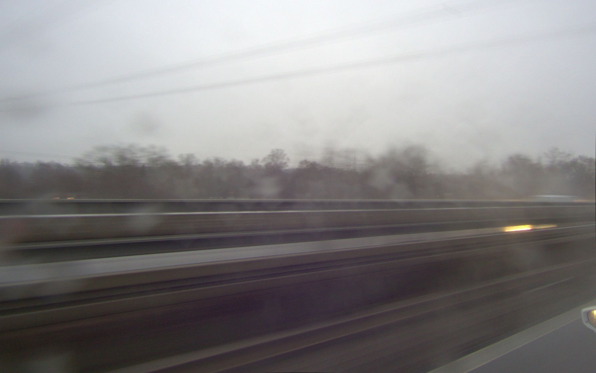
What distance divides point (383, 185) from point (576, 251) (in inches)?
834

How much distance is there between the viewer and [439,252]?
4360 mm

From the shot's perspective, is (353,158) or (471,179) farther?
(471,179)

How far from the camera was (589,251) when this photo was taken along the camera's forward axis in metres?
7.06

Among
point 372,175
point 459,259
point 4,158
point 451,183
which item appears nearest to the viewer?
point 459,259

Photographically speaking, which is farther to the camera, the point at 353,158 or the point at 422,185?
the point at 422,185

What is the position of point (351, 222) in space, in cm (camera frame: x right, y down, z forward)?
(63, 40, 375)

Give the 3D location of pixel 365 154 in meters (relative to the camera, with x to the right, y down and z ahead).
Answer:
(7.35, -3.69, 34.25)

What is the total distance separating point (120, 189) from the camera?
3588 millimetres

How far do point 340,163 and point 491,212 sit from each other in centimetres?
2213

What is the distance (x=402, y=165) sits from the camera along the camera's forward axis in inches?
1183

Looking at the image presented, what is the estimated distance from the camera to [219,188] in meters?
4.27

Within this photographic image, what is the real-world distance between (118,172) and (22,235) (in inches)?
58.7

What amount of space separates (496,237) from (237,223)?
452 cm

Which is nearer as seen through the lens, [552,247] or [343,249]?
[343,249]

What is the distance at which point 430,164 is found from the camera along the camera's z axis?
32.1 m

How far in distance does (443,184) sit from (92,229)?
3494cm

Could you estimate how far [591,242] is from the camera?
7778mm

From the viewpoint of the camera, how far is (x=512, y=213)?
5.86m

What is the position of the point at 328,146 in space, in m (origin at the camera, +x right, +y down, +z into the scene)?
(2.39, -3.39, 25.72)

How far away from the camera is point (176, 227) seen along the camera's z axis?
8.95ft

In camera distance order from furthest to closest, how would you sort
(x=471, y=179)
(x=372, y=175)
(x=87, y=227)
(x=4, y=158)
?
(x=4, y=158) → (x=471, y=179) → (x=372, y=175) → (x=87, y=227)

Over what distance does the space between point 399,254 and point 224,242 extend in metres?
2.38
